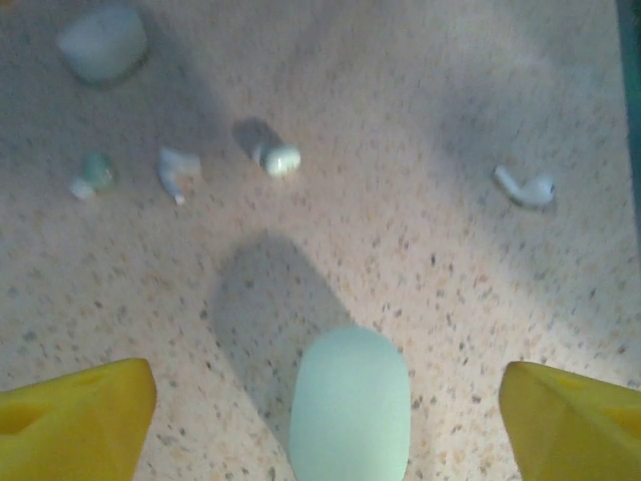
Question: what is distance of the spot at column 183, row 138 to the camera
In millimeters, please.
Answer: about 231 mm

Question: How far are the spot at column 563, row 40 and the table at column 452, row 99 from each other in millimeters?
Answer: about 119 mm

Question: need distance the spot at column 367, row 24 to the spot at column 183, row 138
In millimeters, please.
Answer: about 172 mm

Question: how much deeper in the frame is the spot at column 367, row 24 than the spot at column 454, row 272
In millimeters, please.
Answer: about 113 mm

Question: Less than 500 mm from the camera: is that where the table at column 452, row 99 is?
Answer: yep

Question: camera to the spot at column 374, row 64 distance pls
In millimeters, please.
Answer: about 271 mm

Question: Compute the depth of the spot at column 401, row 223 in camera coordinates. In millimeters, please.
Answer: about 200 mm

